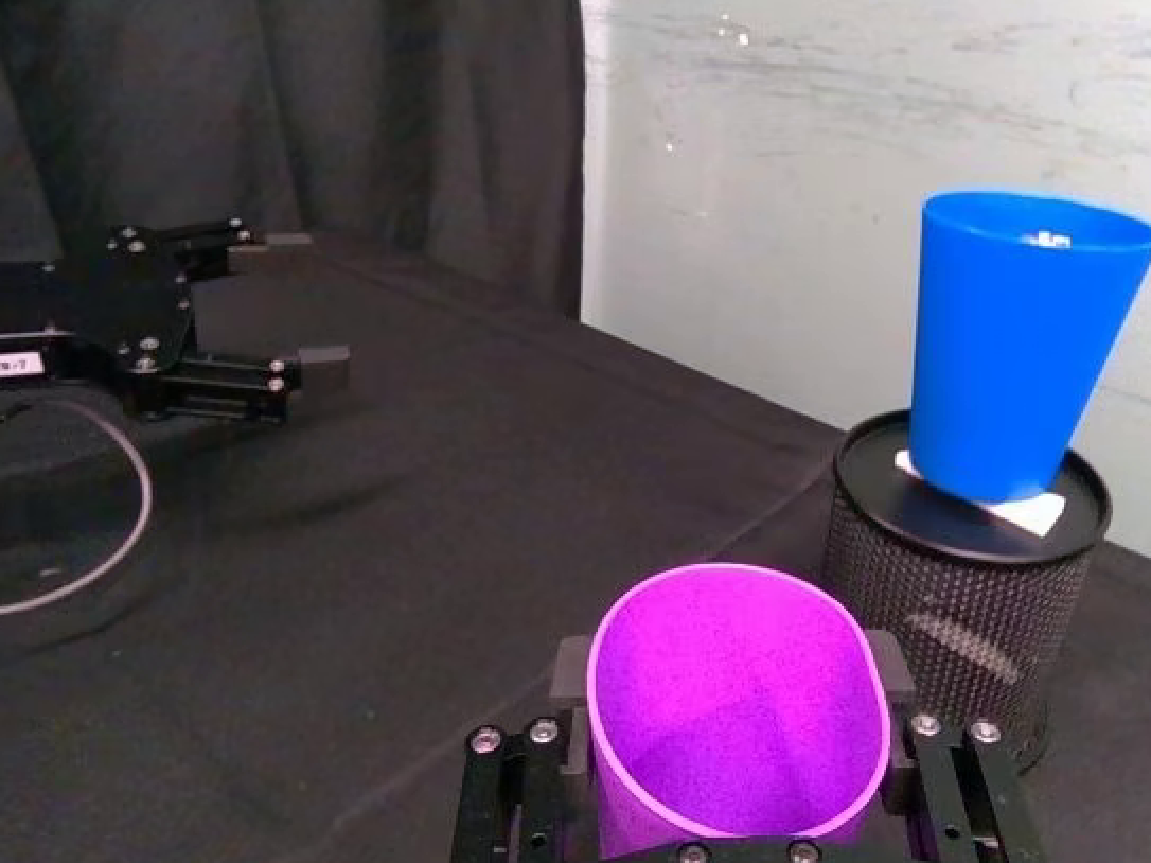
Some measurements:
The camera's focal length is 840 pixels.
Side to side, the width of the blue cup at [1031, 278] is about 5.0 centimetres.
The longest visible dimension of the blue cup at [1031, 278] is 9.1 centimetres.
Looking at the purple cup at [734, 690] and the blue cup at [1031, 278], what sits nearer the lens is the purple cup.
